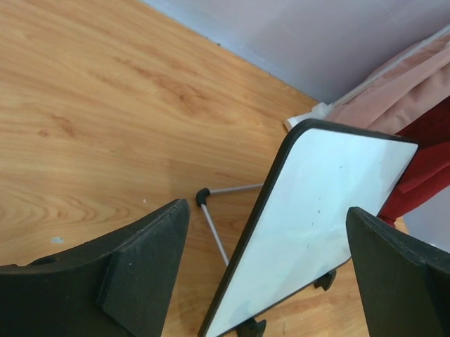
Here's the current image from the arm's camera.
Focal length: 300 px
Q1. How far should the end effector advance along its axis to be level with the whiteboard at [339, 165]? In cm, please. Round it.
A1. 8 centimeters

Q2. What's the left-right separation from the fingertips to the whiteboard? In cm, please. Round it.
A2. 6 centimeters right

